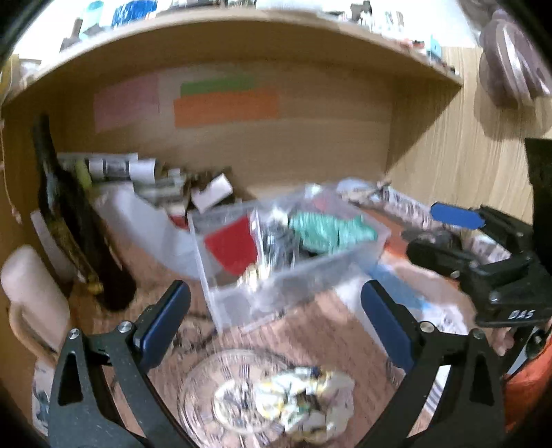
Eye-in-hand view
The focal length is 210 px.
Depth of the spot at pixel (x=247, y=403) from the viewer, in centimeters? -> 14.6
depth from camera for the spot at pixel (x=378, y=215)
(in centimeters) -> 46.0
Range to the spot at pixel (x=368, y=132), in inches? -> 18.5
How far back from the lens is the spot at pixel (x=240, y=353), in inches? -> 7.8
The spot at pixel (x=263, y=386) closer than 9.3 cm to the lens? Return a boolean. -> False
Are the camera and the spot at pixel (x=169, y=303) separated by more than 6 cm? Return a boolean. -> True
